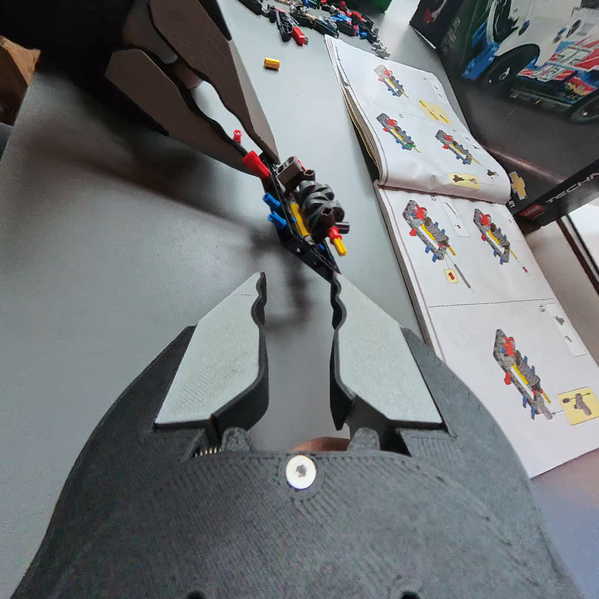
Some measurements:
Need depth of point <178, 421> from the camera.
The camera is 6.2 cm from point <178, 421>.
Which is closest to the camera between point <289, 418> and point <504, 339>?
The nearer one is point <289, 418>.
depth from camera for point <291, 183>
Around 15.5 cm.
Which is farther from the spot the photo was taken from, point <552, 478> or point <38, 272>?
It would be point <552, 478>.
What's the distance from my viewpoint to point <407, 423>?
Point <407, 423> sits about 6.3 cm away.
